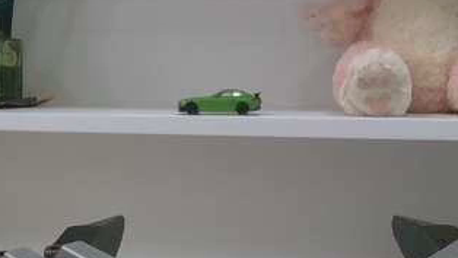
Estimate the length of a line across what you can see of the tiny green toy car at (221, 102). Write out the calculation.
Actual size ≈ 7.8 cm
Edges: (180, 102), (260, 102)
Size in the image = 260 - 180 = 80 px
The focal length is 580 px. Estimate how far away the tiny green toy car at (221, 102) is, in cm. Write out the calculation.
Distance from the camera = focal length × actual size / size in the image = 580 × 7.8 / 80 = 56.5 cm
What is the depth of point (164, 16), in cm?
79.6
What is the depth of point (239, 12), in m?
0.772
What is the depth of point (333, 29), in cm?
61.7
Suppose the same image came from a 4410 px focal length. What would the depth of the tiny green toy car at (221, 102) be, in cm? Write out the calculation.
Distance from the camera = focal length × actual size / size in the image = 4410 × 7.8 / 80 = 430.0 cm
